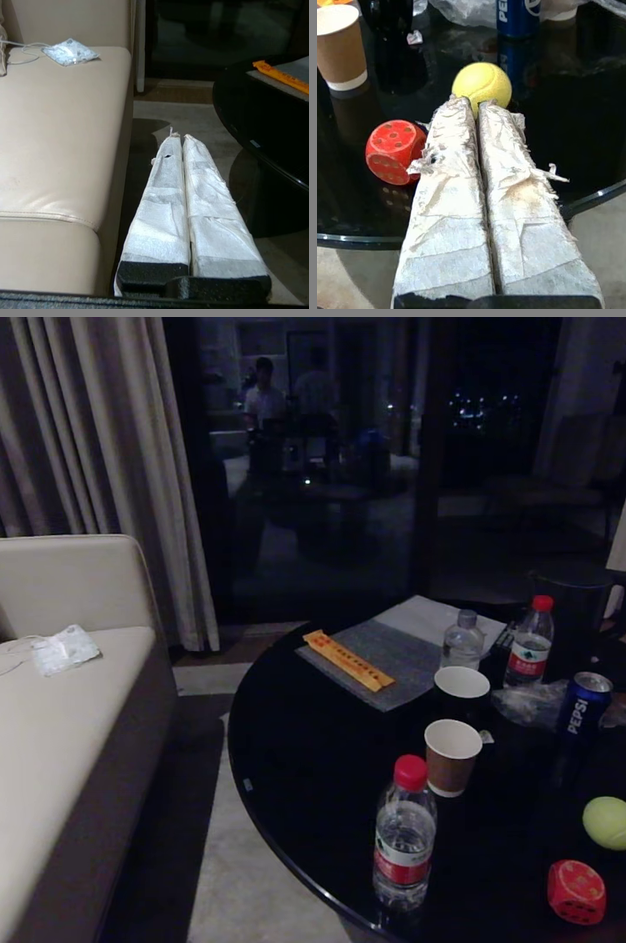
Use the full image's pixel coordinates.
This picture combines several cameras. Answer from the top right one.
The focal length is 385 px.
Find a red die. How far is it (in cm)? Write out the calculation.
Location: (393, 150)
Edges: (388, 183), (400, 120)
Span in pixels = √((400 - 388)² + (183 - 120)²) = 64 px
True span ≈ 6.5 cm
Depth = focal length × true span / span in pixels = 385 × 6.5 / 64 = 39.1 cm
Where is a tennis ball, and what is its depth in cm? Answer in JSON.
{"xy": [482, 86], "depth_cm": 41.2}
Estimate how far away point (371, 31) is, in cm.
64.7
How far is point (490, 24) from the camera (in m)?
0.608
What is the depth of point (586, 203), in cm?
35.9
